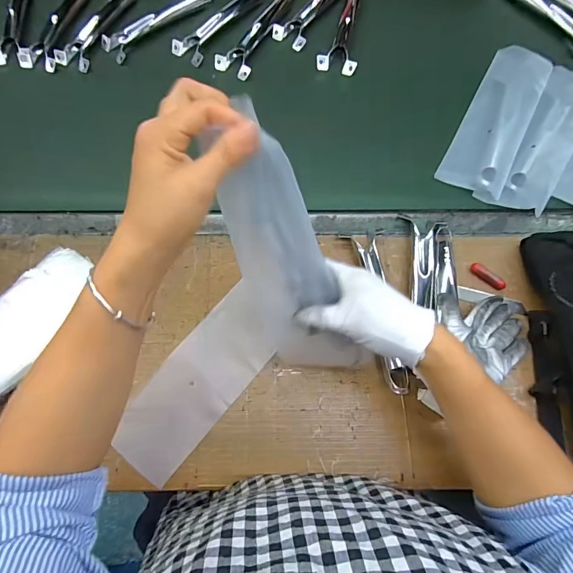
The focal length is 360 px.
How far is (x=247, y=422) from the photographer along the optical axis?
1.380 feet

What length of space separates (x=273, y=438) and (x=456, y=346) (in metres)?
0.229

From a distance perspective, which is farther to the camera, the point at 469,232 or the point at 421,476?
the point at 469,232

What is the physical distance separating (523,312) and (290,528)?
40.5cm

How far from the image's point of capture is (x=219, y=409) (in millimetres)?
421

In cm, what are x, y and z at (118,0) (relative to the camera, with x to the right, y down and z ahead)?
(-30.0, -50.7, 63.4)

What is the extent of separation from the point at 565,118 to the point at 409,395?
0.495m

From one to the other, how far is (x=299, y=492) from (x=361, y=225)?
34.7cm

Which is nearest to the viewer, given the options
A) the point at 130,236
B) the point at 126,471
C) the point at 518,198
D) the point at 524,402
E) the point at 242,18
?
the point at 130,236

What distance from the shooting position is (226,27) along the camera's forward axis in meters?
0.611

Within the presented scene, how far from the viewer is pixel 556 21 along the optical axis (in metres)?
0.656

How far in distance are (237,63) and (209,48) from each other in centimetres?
5.2

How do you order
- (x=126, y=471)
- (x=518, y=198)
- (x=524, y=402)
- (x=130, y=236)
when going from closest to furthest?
1. (x=130, y=236)
2. (x=126, y=471)
3. (x=524, y=402)
4. (x=518, y=198)

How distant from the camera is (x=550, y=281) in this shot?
1.530 ft

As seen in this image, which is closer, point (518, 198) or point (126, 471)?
point (126, 471)

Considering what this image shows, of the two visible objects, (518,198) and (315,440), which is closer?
(315,440)

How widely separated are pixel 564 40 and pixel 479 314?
56.7 centimetres

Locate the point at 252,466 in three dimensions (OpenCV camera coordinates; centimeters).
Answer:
(-4.0, 20.6, 40.8)

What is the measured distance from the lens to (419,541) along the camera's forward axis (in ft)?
0.751

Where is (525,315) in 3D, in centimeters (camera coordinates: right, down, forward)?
(30.6, 3.8, 47.6)

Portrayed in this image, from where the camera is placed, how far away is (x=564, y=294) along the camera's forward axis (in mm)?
448

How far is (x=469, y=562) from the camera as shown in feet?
0.727

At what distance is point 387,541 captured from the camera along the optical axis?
226mm
